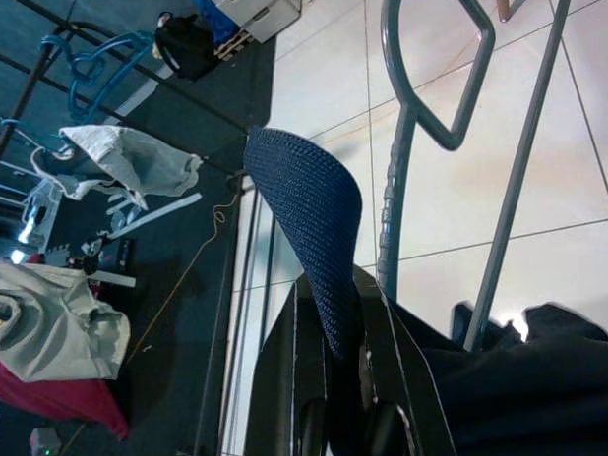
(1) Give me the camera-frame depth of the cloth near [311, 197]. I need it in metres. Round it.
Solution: about 0.07 metres
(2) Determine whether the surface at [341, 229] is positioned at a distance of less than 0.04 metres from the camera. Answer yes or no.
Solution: no
